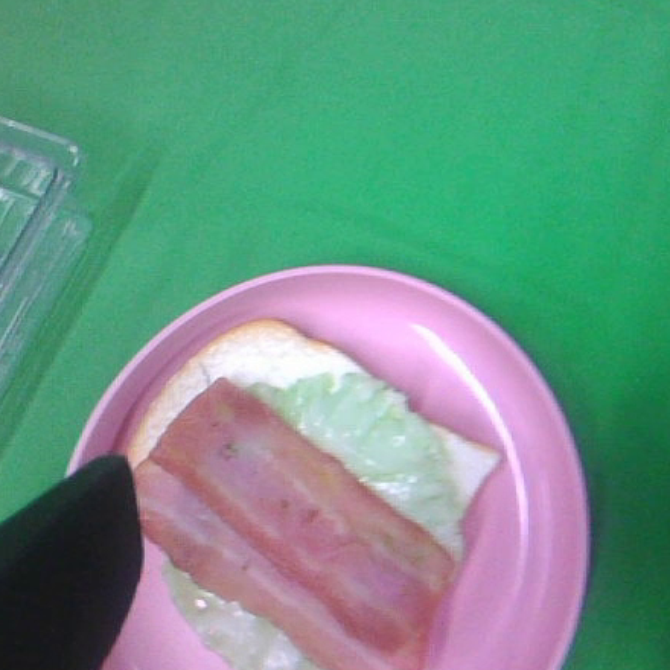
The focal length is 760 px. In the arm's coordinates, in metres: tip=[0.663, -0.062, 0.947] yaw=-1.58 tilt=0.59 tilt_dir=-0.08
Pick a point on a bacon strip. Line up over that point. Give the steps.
Bacon strip: pixel (335, 544)
Going straight down, the gripper lands at: (370, 483)
Error right in the picture: about -0.014 m
Error up in the picture: about -0.023 m
Picture right, in the arm's axes = (cos(yaw), sin(yaw)) = (cos(-1.58), sin(-1.58)) = (-0.009, -1.000)
Picture up, in the arm's axes = (-sin(yaw), cos(yaw)) = (1.000, -0.009)
Move = error right * picture right + error up * picture up = -0.014 * (-0.009, -1.000) + (-0.023) * (1.000, -0.009) = (-0.023, 0.014) m
Goal = tip + move = (0.663, -0.062) + (-0.023, 0.014) = (0.640, -0.048) m
Distance to move = sqrt((-0.023)^2 + 0.014^2) = 0.027 m
Lined up already (within 0.02 m)? 0.027 >= 0.02, so no
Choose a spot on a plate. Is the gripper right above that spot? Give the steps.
Plate: pixel (512, 609)
Going straight down, the gripper lands at: (370, 483)
Error right in the picture: about 0.057 m
Error up in the picture: about -0.049 m
Picture right, in the arm's axes = (cos(yaw), sin(yaw)) = (cos(-1.58), sin(-1.58)) = (-0.009, -1.000)
Picture up, in the arm's axes = (-sin(yaw), cos(yaw)) = (1.000, -0.009)
Move = error right * picture right + error up * picture up = 0.057 * (-0.009, -1.000) + (-0.049) * (1.000, -0.009) = (-0.050, -0.057) m
Goal = tip + move = (0.663, -0.062) + (-0.050, -0.057) = (0.613, -0.119) m
Distance to move = sqrt((-0.050)^2 + (-0.057)^2) = 0.076 m
Lined up (within 0.02 m)? 0.076 >= 0.02, so no
